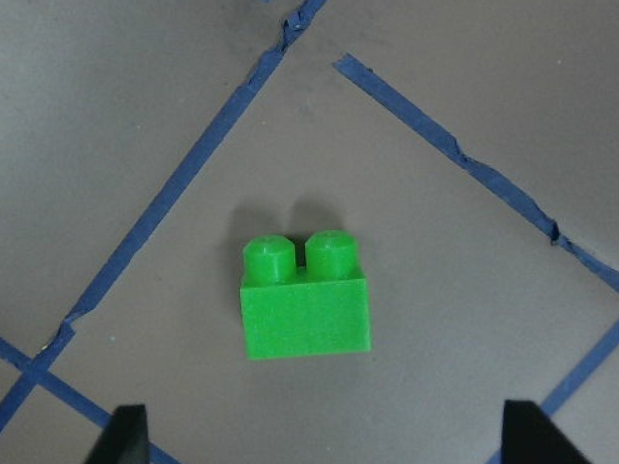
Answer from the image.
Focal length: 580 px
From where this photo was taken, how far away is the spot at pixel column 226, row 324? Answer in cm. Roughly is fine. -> Its depth is about 30 cm.
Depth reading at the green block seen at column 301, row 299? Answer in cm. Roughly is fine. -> About 26 cm from the camera.
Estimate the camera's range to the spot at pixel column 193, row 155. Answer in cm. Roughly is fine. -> 28 cm from the camera.
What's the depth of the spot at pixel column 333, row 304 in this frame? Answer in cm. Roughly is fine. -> About 26 cm.
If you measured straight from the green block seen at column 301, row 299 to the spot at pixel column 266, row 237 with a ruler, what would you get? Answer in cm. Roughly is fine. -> That's roughly 4 cm.
